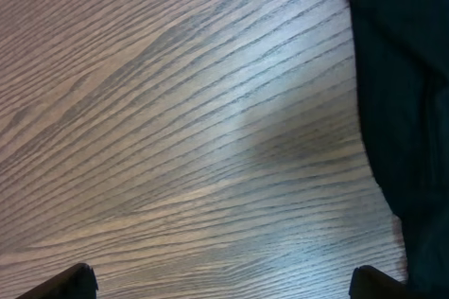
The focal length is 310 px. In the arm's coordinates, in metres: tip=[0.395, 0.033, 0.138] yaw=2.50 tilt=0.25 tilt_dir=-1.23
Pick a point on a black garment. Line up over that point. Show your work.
Black garment: at (442, 47)
Spot straight below the gripper: (264, 161)
Error right in the image ≈ 0.096 m
Error up in the image ≈ 0.077 m
Image right, in the arm's axes = (cos(yaw), sin(yaw)) = (cos(2.50), sin(2.50)) = (-0.801, 0.598)
Image up, in the arm's axes = (-sin(yaw), cos(yaw)) = (-0.598, -0.801)
Move = error right * image right + error up * image up = 0.096 * (-0.801, 0.598) + 0.077 * (-0.598, -0.801) = (-0.123, -0.004) m
New position = tip + move = (0.395, 0.033) + (-0.123, -0.004) = (0.272, 0.029) m
Length of the move = sqrt((-0.123)^2 + (-0.004)^2) = 0.123 m
Already lined up (within 0.02 m)? 0.123 >= 0.02, so no
